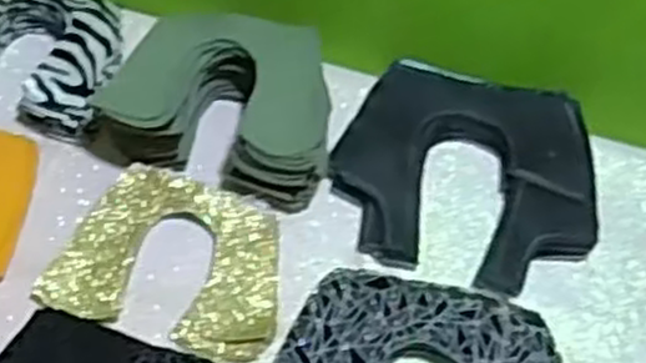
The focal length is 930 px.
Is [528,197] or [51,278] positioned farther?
[528,197]

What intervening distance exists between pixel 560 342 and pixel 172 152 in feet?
1.022

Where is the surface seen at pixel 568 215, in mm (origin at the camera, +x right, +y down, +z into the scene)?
(182, 24, 729)

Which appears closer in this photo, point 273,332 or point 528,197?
point 273,332

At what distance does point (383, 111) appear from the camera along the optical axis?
0.758 metres

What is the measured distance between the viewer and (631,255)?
0.746 metres

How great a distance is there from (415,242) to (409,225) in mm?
14

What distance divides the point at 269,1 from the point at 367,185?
19.8cm

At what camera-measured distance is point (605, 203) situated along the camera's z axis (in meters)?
0.780

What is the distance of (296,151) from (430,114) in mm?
137

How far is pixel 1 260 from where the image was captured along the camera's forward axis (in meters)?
0.664

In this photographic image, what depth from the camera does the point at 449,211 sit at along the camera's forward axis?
0.743 metres

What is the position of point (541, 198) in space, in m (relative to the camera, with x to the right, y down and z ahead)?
(0.165, 0.013, 0.734)

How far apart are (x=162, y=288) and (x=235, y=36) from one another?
0.209 m

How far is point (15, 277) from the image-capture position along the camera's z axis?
2.170 feet

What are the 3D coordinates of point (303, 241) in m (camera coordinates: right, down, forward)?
(-0.015, 0.045, 0.713)

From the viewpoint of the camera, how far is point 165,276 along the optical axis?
669 millimetres

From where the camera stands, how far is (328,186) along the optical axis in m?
0.740

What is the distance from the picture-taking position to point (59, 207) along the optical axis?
705 millimetres

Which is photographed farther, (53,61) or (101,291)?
(53,61)

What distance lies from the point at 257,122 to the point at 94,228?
0.145m
